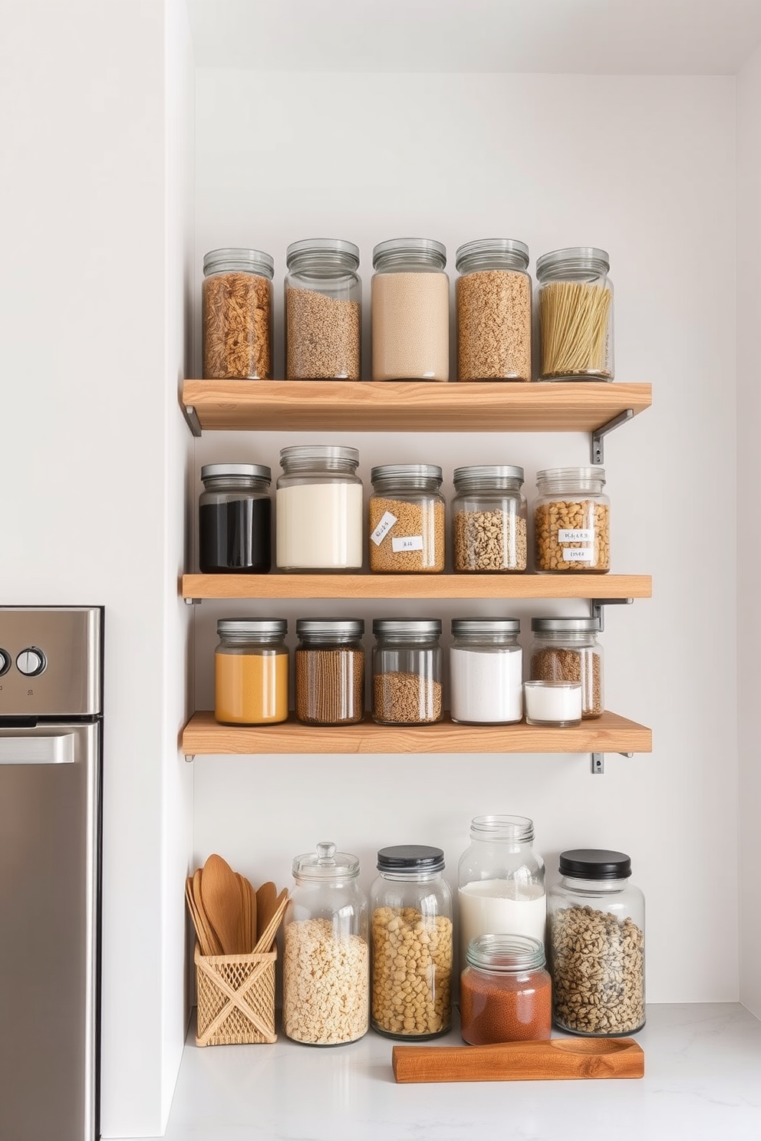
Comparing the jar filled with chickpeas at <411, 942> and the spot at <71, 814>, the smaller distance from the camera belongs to the spot at <71, 814>.
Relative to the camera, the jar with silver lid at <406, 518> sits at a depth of 1.8 meters.
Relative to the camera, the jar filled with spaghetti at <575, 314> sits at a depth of 1.8 meters.
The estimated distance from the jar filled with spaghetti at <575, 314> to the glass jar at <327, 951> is 0.9 meters.
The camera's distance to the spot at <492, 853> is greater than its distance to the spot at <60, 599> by 0.3 meters.
